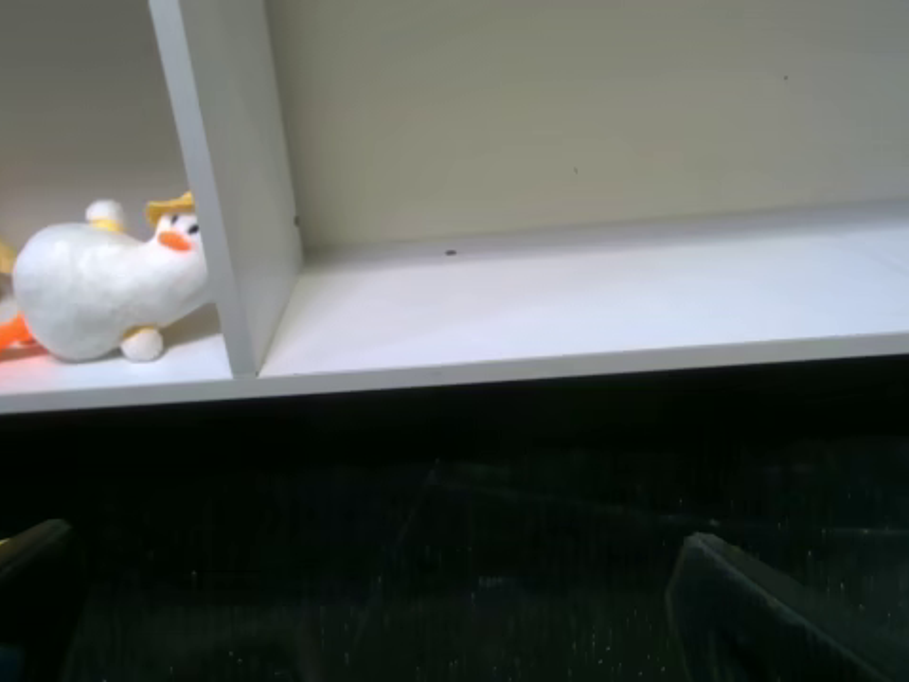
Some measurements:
Operator: With the camera's rightward direction counted as positive, is the sideways correction the gripper needs to line up with the white plush duck positive or negative?
Robot: negative
Operator: For someone behind the camera facing the same way, is the white plush duck on their left-hand side?
Robot: yes
